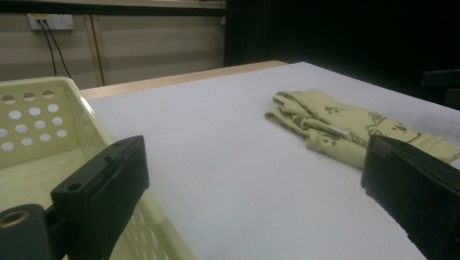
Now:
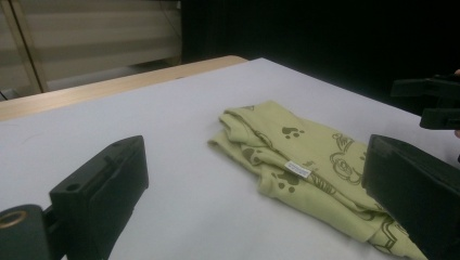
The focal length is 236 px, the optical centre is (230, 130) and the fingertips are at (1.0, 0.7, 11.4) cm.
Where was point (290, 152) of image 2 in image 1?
[332, 121]
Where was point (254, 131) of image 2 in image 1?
[302, 106]
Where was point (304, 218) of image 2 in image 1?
[344, 165]
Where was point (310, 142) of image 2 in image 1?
[349, 116]
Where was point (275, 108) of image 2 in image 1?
[318, 94]
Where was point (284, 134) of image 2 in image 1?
[327, 111]
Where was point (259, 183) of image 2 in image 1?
[308, 141]
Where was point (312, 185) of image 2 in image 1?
[351, 141]
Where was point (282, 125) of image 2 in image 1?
[325, 105]
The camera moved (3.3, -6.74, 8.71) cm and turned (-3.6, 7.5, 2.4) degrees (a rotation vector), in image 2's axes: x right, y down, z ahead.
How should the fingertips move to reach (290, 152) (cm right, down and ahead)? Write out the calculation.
In image 1: (332, 121)
Lens distortion: small
Corrected for the turn = (332, 121) rotated by (3.6, -7.5, -2.4) degrees = (297, 103)
Disparity in y = 103 - 152 = -49 px
Pixels from centre = 103 - 130 = -27 px
Depth = (focal length * move down - pixels from centre * move ahead) / disparity = (236 * (-6.74) - (-27) * 8.71) / (-49) = (-1590.64 - (-235.17)) / (-49) = -1355.47 / (-49) = 27.7 cm
Right of the camera = (x - centre x) * depth / focal length = (290 - 230) * 27.7 / 236 = 7.0 cm
Down from the camera = (y - centre y) * depth / focal length = (152 - 130) * 27.7 / 236 = 2.6 cm
Offset = (right, down, depth) - fingertips = (7.0, 2.6, 27.7) - (1.0, 0.7, 11.4) = (6.0, 1.9, 16.3) cm
Between the fingers? no
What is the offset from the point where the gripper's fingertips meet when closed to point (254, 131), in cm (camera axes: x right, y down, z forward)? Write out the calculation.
In image 1: (302, 106)
Lens distortion: small
Corrected for the turn = (302, 106) rotated by (3.6, -7.5, -2.4) degrees = (268, 90)
Disparity in y = 90 - 131 = -41 px
Pixels from centre = 90 - 130 = -40 px
Depth = (focal length * move down - pixels from centre * move ahead) / disparity = (236 * (-6.74) - (-40) * 8.71) / (-41) = (-1590.64 - (-348.4)) / (-41) = -1242.24 / (-41) = 30.3 cm
Right of the camera = (x - centre x) * depth / focal length = (254 - 230) * 30.3 / 236 = 3.1 cm
Down from the camera = (y - centre y) * depth / focal length = (131 - 130) * 30.3 / 236 = 0.1 cm
Offset = (right, down, depth) - fingertips = (3.1, 0.1, 30.3) - (1.0, 0.7, 11.4) = (2.1, -0.6, 18.9) cm
Between the fingers? no
